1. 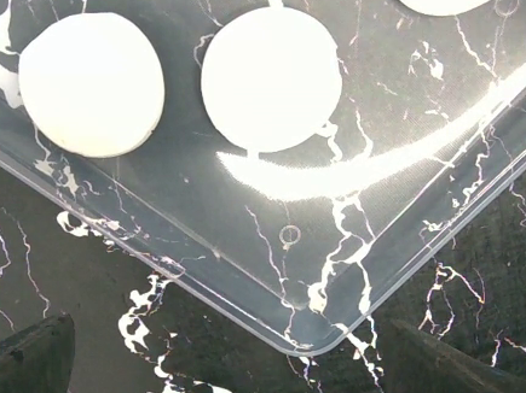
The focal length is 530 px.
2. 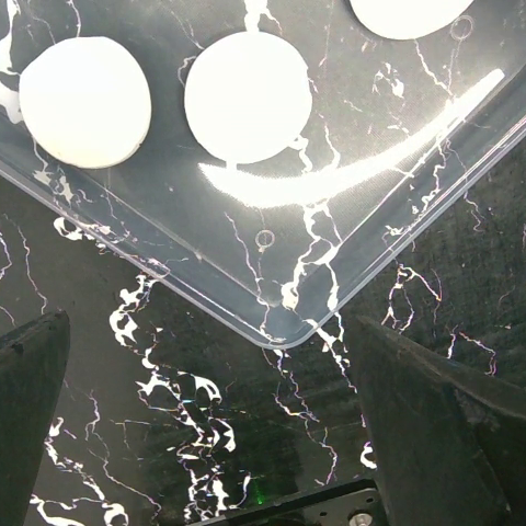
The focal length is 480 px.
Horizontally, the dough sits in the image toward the left.
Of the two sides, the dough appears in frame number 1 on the left.
